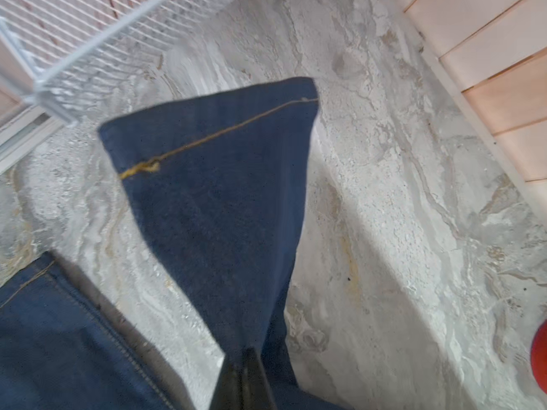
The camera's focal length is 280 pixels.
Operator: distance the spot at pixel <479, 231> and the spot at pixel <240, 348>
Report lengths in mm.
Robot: 347 mm
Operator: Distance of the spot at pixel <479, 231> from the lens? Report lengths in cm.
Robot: 34.5 cm
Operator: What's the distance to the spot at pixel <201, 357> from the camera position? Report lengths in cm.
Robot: 26.7 cm
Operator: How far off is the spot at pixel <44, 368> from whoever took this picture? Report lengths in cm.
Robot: 23.1 cm
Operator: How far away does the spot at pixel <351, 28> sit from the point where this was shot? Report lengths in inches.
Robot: 12.5 in
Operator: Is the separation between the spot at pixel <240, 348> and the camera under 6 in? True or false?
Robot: true
